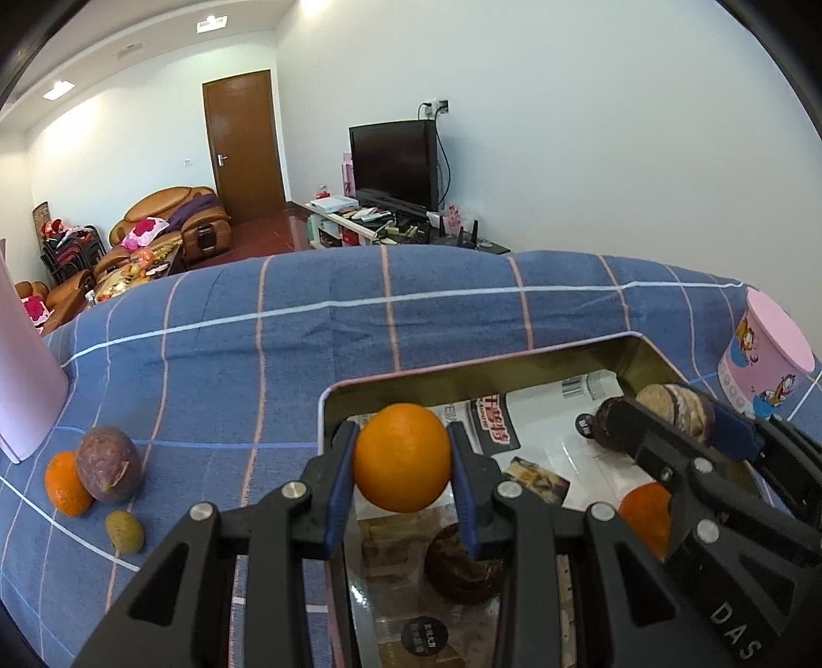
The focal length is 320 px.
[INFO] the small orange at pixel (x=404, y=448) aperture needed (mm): 32
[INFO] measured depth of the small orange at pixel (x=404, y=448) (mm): 96
